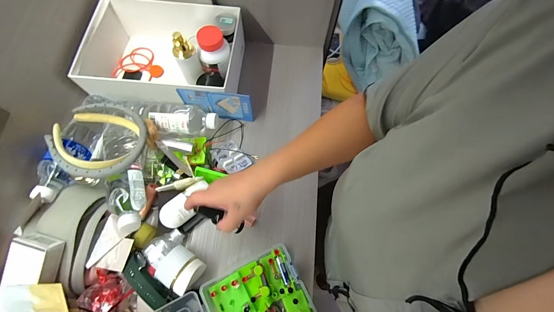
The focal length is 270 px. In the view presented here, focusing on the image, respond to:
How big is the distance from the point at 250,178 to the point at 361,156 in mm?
166

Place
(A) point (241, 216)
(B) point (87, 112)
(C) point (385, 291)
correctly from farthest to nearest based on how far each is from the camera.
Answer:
(B) point (87, 112)
(A) point (241, 216)
(C) point (385, 291)

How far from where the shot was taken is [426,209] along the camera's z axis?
0.652 ft

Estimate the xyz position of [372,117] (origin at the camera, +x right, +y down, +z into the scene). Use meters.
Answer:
(0.125, -0.051, 0.352)

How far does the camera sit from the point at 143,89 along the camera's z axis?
0.515 m

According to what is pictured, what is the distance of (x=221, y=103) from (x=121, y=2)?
0.320 metres

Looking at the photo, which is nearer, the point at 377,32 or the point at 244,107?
the point at 244,107

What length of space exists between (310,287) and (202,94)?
40.8cm

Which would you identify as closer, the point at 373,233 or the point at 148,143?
the point at 373,233

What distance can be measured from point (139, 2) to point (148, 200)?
0.418 m

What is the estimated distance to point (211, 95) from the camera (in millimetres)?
512

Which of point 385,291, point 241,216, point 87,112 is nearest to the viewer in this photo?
point 385,291

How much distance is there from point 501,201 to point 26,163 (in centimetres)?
63.8

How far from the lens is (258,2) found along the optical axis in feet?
1.969

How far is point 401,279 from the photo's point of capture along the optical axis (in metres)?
0.221

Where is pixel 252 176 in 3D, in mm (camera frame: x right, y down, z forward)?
(-36, 30, 382)

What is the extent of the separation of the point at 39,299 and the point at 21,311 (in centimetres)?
3.0

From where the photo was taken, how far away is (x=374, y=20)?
70.6 centimetres

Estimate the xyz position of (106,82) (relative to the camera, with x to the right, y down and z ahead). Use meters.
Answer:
(-0.319, -0.137, 0.500)

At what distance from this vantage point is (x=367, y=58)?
0.822 metres

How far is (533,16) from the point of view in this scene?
0.534ft

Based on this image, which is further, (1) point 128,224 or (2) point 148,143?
(2) point 148,143

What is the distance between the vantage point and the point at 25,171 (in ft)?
1.505
